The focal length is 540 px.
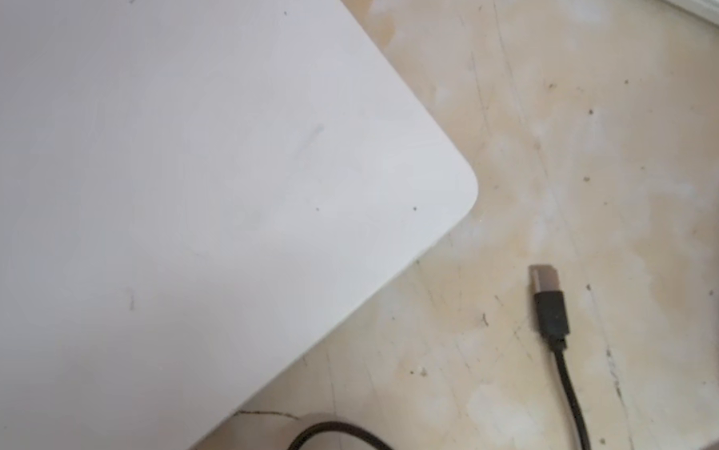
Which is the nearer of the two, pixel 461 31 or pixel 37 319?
pixel 37 319

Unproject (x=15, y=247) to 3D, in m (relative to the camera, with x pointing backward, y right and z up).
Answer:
(-0.160, -0.097, -0.007)

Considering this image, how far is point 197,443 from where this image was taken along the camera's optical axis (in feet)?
0.480

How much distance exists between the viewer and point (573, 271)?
0.174 m

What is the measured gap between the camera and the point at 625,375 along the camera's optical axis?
0.539 ft

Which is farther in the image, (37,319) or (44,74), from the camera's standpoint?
(44,74)

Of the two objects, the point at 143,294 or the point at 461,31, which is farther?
the point at 461,31

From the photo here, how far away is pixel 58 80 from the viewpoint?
0.174 metres

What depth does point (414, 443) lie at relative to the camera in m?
0.158

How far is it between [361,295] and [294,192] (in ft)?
0.115

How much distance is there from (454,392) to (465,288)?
32mm

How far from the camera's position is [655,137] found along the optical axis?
0.187 metres

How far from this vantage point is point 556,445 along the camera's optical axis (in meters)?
0.158

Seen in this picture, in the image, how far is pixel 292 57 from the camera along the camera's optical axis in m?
0.177

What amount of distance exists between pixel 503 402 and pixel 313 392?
0.060 m

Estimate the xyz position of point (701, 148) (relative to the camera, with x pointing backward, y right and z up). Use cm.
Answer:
(-18.6, 11.9, 2.4)
